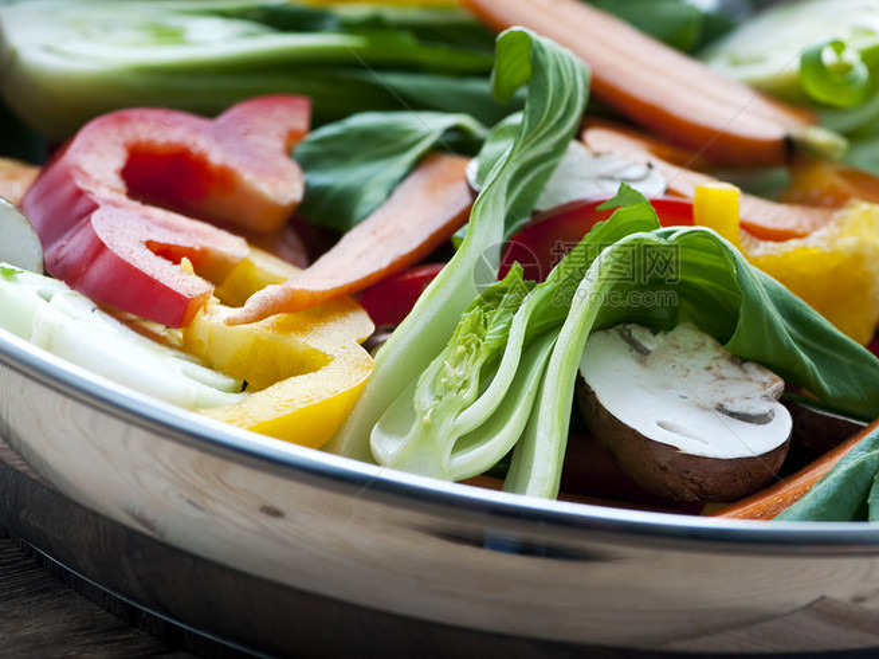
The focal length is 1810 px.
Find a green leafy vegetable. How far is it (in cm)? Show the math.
Location: (604, 299)
Edge pixels: (379, 420), (797, 299)
Size in pixels = sqrt((797 - 379)**2 + (420 - 299)**2) = 435 px
Physical size ~ 9.1 cm
Distance = focal length * physical size / size in pixels = 1810 * 9.1 / 435 = 37.9 cm
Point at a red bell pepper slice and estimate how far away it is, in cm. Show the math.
Location: (172, 179)
Edge pixels: (46, 257), (306, 130)
Size in pixels = sqrt((306 - 46)**2 + (257 - 130)**2) = 289 px
Physical size ~ 6.9 cm
Distance = focal length * physical size / size in pixels = 1810 * 6.9 / 289 = 43.2 cm
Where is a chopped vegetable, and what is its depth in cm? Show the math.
Location: (483, 230)
Edge pixels: (363, 459), (564, 53)
Size in pixels = sqrt((564 - 363)**2 + (459 - 53)**2) = 453 px
Physical size ~ 10.3 cm
Distance = focal length * physical size / size in pixels = 1810 * 10.3 / 453 = 41.2 cm
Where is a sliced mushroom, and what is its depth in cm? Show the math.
Location: (683, 412)
Edge pixels: (581, 359), (780, 466)
Size in pixels = sqrt((780 - 581)**2 + (466 - 359)**2) = 226 px
Physical size ~ 4.6 cm
Distance = focal length * physical size / size in pixels = 1810 * 4.6 / 226 = 36.8 cm
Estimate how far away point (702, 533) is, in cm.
31.6
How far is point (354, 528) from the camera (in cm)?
32.3
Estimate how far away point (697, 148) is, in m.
0.491
